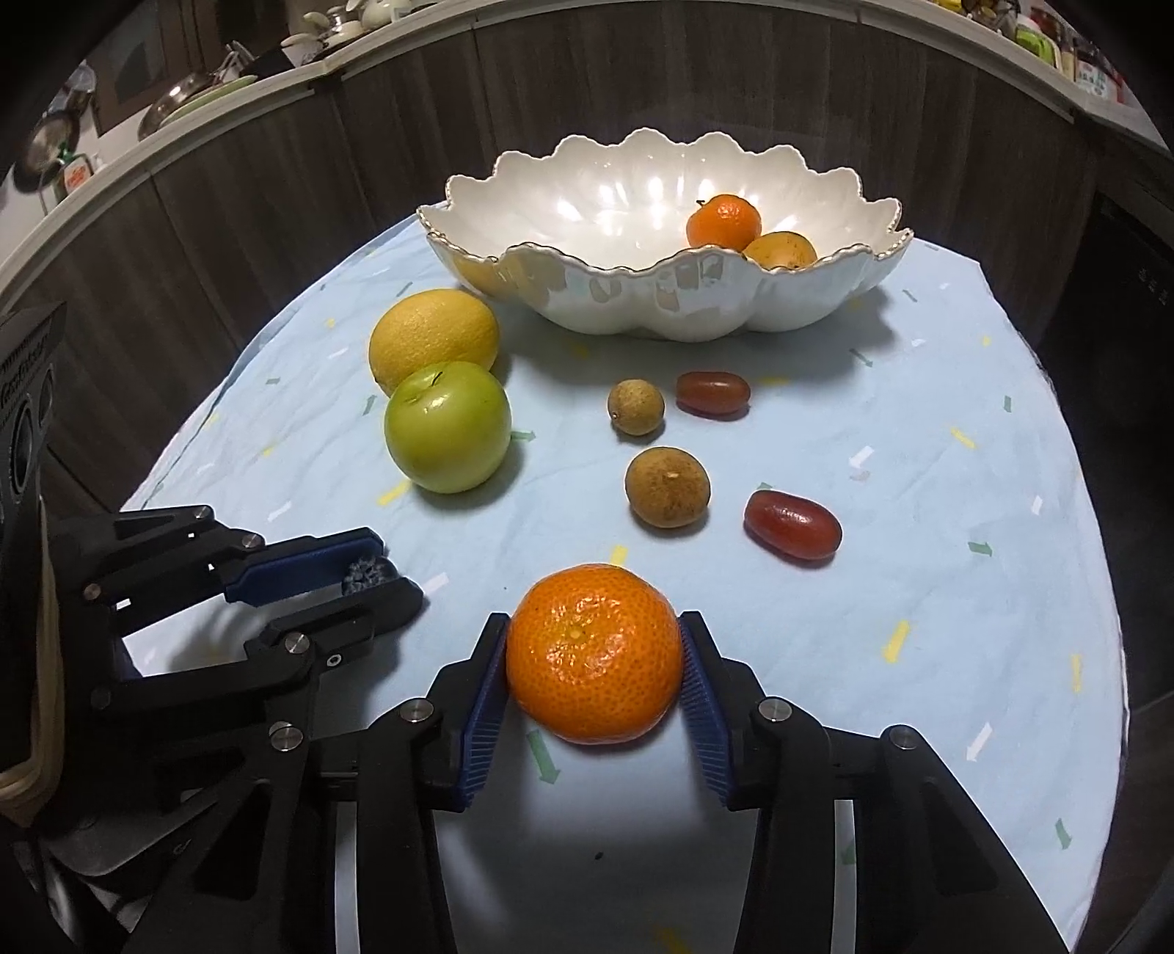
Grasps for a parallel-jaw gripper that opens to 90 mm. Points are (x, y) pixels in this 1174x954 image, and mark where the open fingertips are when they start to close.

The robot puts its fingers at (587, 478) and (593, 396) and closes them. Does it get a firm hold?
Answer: No

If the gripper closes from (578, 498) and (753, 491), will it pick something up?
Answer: Yes

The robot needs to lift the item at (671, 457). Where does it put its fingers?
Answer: [[595, 510], [738, 495]]

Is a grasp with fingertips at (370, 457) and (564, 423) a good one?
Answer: Yes

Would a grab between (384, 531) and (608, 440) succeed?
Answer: No

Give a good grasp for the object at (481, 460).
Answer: [[385, 462], [542, 443]]

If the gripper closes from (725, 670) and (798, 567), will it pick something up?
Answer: No

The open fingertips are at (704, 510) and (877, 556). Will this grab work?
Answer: No

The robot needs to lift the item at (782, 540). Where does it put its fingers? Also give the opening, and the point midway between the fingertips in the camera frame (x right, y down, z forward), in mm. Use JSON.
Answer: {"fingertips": [[766, 577], [810, 493]], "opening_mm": 38, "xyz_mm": [64, 8, 139]}

